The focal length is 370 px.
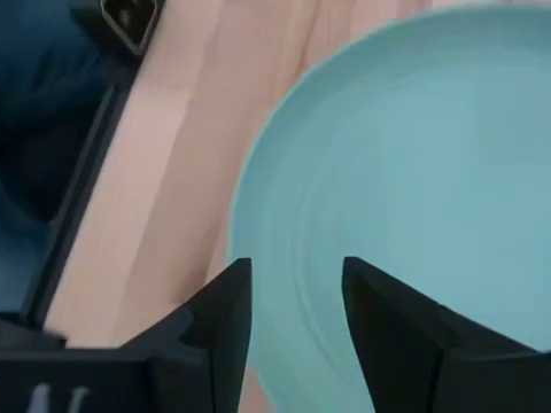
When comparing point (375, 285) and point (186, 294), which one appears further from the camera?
point (186, 294)

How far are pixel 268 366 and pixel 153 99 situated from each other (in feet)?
0.620

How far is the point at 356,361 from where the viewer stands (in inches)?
7.46

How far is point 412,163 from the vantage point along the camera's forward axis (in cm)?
21.6

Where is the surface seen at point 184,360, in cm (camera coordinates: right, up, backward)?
(-1.1, -1.9, -4.5)

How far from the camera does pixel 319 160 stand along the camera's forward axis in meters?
0.223

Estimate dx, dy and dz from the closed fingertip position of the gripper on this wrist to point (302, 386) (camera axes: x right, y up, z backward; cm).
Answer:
(0.7, -6.7, -6.8)

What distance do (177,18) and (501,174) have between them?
24.1cm

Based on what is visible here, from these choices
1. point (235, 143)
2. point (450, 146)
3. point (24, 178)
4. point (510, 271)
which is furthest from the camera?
point (24, 178)

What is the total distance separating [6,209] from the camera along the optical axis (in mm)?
443

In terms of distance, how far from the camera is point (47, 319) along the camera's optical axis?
22.1 centimetres

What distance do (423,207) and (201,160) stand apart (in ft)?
0.443

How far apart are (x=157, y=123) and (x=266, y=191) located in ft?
0.319

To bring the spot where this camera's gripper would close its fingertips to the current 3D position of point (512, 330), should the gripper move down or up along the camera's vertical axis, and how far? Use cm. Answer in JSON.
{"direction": "down", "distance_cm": 4.2}

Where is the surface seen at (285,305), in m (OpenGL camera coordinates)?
(0.005, -0.053, -0.200)

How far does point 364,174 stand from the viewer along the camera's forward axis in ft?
0.716

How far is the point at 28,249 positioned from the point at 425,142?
0.424m

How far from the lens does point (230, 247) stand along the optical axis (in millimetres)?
195

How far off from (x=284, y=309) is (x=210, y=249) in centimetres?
5.6

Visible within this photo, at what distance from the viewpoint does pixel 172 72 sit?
10.20 inches

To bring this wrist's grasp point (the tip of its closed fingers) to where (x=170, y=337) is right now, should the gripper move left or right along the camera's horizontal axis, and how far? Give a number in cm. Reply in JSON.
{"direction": "left", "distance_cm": 2.3}

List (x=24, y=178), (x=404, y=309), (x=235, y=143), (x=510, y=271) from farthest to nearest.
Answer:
(x=24, y=178)
(x=235, y=143)
(x=510, y=271)
(x=404, y=309)

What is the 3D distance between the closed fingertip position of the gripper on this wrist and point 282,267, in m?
0.100

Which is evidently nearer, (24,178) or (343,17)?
(343,17)

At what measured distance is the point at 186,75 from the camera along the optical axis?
0.842 feet

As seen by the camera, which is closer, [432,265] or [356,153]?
[432,265]

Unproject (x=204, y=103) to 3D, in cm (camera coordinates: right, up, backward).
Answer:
(-4.8, 6.9, -24.8)
